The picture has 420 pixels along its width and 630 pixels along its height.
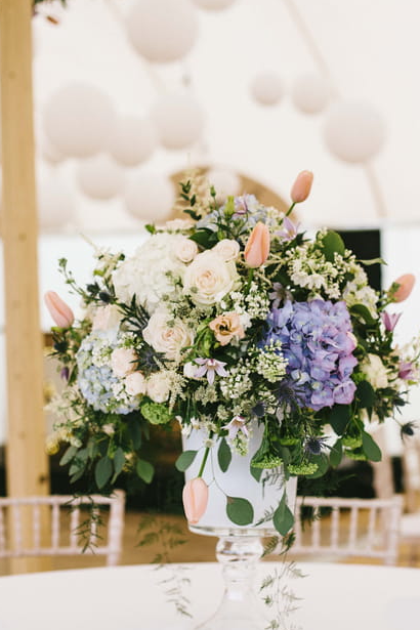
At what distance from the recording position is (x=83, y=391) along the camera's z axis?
1.89 m

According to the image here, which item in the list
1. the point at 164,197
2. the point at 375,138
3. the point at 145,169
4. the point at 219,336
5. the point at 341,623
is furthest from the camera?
the point at 145,169

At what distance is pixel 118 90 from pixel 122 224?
5.96 feet

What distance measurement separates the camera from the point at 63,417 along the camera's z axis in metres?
2.00

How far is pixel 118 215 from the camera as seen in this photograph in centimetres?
1063

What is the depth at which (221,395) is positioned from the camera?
5.75 feet

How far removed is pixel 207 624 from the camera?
1.95 meters

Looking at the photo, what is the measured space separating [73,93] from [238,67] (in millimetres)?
4032

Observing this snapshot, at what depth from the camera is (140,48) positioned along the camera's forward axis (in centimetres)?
457

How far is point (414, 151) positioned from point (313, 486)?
7.31m

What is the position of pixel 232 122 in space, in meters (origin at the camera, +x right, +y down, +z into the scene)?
(0.19, -1.70, 9.19)

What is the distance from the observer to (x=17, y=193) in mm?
4201

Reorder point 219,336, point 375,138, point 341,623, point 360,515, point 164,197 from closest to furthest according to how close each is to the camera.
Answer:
point 219,336 → point 341,623 → point 375,138 → point 164,197 → point 360,515

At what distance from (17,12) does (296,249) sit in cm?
271

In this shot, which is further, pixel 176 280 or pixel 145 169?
pixel 145 169

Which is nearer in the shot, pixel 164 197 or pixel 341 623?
pixel 341 623

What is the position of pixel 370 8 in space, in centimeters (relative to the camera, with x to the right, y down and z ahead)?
(121, -231, 781)

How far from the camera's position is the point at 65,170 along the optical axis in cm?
1021

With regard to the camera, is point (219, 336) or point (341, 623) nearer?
point (219, 336)

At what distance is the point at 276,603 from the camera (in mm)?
2167

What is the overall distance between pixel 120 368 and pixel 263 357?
0.85 feet

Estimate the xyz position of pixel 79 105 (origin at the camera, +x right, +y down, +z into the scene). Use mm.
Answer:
(-607, -977, 4858)

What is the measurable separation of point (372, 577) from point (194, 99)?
4.01 meters
